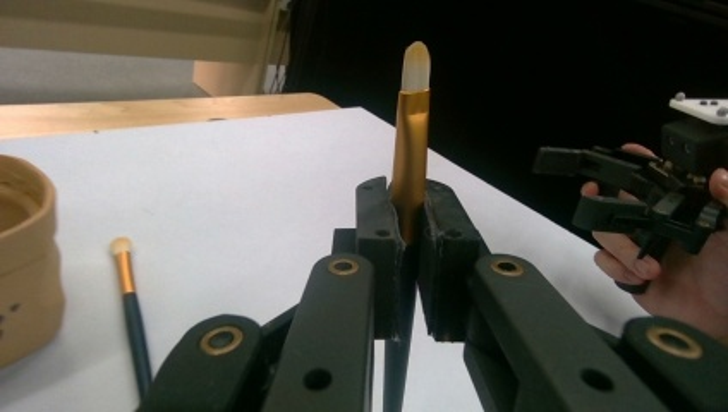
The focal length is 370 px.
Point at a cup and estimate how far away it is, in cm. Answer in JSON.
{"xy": [21, 258], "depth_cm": 14.4}
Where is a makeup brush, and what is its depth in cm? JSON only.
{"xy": [409, 129], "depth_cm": 8.9}
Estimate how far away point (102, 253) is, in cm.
22.9
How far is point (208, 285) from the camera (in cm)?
23.5
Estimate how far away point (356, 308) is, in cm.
6.1
